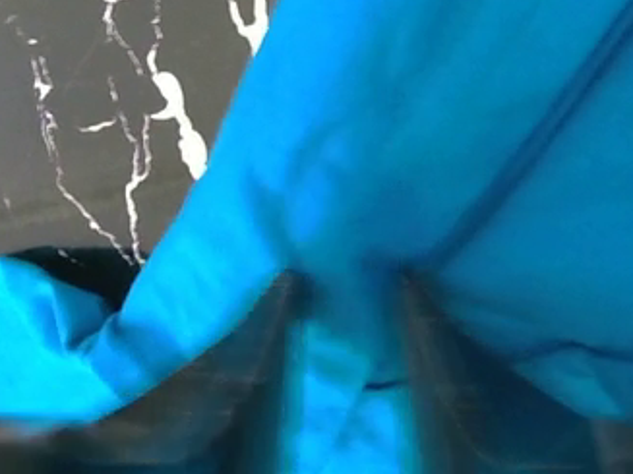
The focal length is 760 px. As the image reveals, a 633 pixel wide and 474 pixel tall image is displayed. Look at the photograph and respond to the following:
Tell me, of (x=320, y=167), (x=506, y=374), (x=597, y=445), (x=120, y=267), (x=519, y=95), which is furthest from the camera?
(x=120, y=267)

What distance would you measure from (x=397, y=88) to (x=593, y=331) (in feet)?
0.18

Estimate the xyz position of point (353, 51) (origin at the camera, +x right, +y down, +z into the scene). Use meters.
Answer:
(0.007, -0.036, 0.144)

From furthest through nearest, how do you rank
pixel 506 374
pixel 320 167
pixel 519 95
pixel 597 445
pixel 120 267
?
pixel 120 267 > pixel 320 167 > pixel 519 95 > pixel 506 374 > pixel 597 445

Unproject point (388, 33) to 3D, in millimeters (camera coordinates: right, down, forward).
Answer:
(13, -38, 139)

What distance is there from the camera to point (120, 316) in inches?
8.43

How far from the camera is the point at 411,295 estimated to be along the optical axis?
0.13 metres

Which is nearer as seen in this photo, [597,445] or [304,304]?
[597,445]

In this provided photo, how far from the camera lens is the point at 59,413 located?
0.26 metres

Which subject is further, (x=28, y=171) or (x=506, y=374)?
(x=28, y=171)

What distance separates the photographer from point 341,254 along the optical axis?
0.16 meters

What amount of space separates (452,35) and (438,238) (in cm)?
3.8

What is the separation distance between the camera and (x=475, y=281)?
0.14 m

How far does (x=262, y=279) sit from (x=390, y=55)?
0.201 feet

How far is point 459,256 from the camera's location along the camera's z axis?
0.468ft

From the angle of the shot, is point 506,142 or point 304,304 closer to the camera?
point 506,142

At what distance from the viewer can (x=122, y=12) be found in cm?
18.8

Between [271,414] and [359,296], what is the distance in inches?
2.43

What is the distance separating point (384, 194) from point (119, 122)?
0.09 meters

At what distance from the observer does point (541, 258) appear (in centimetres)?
13.3

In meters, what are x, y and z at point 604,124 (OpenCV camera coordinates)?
(0.047, -0.018, 0.120)

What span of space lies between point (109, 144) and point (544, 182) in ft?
0.41

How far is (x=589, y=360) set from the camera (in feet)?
0.44
